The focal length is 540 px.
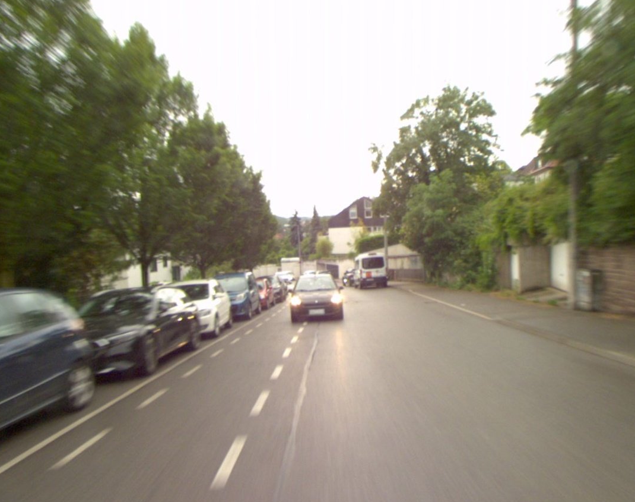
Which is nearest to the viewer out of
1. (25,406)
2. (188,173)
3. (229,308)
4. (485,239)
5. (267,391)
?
(25,406)

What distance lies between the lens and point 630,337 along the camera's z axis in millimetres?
9763

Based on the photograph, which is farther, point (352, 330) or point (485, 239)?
point (485, 239)

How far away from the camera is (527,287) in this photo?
21917 mm

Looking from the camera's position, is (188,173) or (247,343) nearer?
(247,343)

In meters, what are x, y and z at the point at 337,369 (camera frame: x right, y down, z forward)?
(0.32, 1.93, 8.70)

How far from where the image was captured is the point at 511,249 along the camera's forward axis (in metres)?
25.2

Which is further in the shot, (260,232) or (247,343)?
(260,232)

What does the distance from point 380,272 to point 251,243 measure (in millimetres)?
9460

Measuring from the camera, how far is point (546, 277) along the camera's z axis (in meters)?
21.8

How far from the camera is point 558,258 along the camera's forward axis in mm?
21112

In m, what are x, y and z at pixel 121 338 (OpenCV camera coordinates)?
(-3.12, 1.40, 8.54)

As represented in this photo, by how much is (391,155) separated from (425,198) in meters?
5.32

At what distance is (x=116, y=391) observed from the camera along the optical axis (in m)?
8.40

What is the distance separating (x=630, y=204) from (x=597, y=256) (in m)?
3.55

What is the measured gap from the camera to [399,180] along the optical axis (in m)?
36.3

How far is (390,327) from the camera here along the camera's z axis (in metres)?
14.4

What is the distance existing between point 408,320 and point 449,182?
16381 millimetres

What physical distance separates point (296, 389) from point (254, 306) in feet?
42.7

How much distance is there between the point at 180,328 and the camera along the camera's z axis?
1079cm

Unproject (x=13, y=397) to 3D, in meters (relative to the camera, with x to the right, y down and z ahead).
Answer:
(-3.01, 1.45, 5.27)

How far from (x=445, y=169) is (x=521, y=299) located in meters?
12.6

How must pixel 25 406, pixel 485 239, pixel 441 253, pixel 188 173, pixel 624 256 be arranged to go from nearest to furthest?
1. pixel 25 406
2. pixel 624 256
3. pixel 188 173
4. pixel 485 239
5. pixel 441 253
